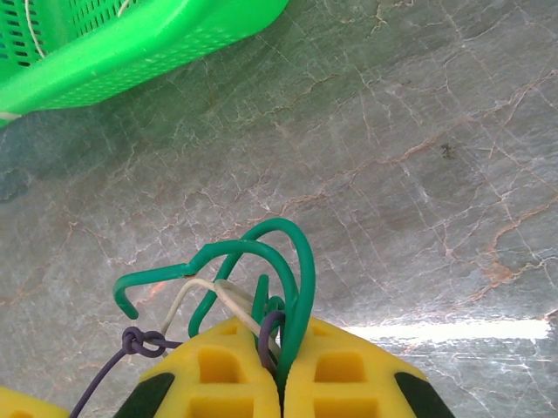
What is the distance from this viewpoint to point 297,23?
185 mm

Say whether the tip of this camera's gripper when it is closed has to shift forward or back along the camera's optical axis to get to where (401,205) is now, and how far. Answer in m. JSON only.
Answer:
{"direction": "forward", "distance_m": 0.081}

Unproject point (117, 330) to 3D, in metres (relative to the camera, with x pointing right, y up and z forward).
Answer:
(-0.141, -0.106, 0.288)

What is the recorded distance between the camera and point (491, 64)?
150 millimetres

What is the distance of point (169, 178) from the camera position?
0.240m

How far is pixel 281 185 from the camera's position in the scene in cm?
20.3

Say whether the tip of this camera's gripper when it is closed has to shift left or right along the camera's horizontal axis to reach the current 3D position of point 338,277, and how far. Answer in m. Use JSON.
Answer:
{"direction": "right", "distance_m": 0.032}

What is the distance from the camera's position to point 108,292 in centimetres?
28.6

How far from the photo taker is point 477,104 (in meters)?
0.154

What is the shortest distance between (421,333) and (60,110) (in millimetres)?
314

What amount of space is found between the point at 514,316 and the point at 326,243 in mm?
97

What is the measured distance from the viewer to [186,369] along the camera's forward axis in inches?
2.54

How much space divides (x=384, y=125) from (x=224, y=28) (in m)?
0.091

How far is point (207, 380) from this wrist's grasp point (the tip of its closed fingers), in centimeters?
3.0

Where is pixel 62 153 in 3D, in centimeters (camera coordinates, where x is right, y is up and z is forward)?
(-18.7, 4.5, 28.7)

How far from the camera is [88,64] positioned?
122mm

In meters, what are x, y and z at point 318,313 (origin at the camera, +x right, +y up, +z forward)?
(0.022, -0.065, 0.204)

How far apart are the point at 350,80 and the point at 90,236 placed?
9.61 inches

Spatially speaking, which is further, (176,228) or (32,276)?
(32,276)

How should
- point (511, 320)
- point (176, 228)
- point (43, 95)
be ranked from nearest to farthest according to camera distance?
1. point (43, 95)
2. point (511, 320)
3. point (176, 228)

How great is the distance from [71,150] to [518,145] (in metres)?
0.310

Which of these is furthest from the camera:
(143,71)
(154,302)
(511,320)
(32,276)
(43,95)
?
(32,276)

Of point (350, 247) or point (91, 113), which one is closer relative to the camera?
point (350, 247)

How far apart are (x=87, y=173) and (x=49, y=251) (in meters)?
0.098

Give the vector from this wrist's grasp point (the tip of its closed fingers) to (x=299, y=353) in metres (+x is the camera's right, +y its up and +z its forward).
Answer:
(0.003, 0.005, -0.023)

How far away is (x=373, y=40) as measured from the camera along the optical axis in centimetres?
16.9

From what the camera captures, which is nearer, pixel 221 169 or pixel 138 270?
pixel 221 169
